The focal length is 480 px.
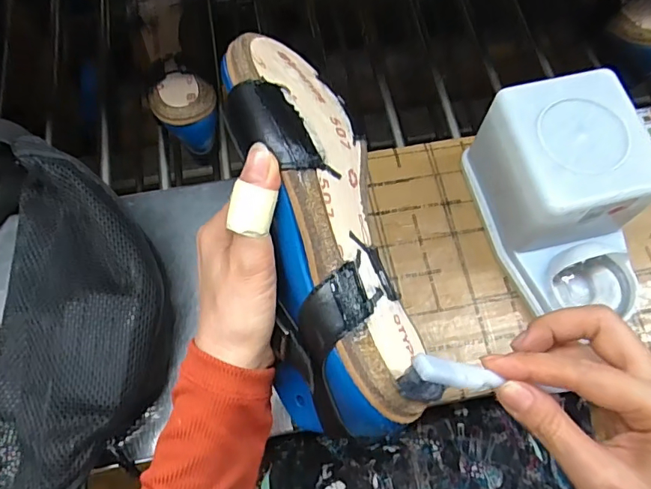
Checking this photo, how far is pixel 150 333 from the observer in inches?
13.41

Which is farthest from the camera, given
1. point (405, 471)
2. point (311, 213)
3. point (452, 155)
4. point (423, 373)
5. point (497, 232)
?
point (452, 155)

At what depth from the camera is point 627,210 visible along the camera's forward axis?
35.1 cm

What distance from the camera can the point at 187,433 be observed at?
0.807ft

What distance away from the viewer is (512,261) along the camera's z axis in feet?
1.321

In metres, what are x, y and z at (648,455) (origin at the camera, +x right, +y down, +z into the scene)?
(0.142, 0.093, 0.214)

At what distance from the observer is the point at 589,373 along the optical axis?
0.219 m

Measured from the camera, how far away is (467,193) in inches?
17.56

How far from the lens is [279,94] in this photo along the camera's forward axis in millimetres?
250

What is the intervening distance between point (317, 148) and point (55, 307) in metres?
0.227

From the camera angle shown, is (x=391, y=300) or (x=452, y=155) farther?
(x=452, y=155)

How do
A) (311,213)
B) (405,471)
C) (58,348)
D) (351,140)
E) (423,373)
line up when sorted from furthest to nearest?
(405,471) → (58,348) → (351,140) → (311,213) → (423,373)

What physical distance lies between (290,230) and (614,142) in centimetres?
25.9

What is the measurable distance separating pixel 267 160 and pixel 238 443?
15.4cm

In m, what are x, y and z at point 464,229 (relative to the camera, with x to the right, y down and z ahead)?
(0.126, -0.013, 0.436)

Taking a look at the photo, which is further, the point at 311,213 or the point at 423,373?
the point at 311,213

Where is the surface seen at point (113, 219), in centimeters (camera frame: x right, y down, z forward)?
(-15.1, -1.8, 34.4)

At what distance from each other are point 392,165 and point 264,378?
10.54 inches

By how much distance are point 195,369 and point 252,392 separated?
3.2 cm

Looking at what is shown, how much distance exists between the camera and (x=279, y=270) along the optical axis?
25.3cm

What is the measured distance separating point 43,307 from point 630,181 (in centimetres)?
41.5

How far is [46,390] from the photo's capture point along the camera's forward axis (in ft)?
1.074
